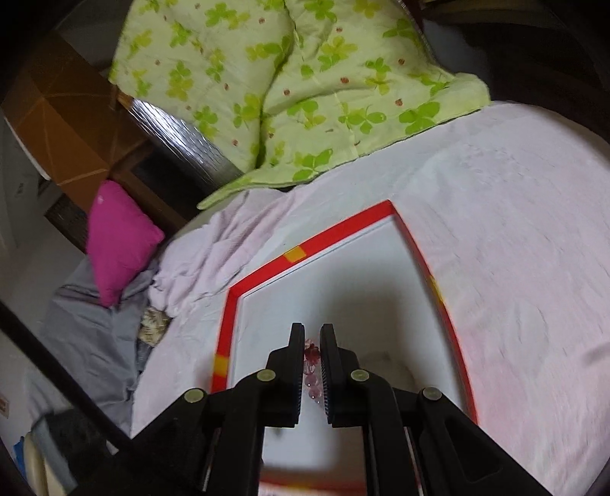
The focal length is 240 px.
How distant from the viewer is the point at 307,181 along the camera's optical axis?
0.478 m

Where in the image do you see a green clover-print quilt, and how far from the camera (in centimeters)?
[305,84], 46.8 centimeters

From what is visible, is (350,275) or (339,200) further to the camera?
(339,200)

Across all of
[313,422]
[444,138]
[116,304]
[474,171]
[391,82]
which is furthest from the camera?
[116,304]

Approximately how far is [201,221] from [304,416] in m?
0.558

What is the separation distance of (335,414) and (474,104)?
1.725 feet

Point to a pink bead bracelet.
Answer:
(313, 366)

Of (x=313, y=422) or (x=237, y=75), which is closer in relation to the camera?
(x=313, y=422)

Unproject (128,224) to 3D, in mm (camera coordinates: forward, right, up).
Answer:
(581, -584, 143)

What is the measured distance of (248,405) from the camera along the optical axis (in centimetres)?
6.2

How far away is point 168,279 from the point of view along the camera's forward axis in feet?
1.788

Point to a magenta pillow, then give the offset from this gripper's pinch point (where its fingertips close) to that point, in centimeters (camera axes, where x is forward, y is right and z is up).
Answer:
(118, 237), offset (44.7, -62.6, 14.2)

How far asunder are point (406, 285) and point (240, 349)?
225mm

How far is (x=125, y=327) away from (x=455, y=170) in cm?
85.7

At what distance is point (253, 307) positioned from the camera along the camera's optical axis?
326 millimetres

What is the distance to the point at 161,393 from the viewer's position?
1.229ft

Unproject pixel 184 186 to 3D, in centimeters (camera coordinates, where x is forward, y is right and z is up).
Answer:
(83.7, -52.2, 34.6)

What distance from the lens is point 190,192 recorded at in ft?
2.813

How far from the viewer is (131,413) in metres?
0.431

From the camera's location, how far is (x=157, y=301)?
0.568m
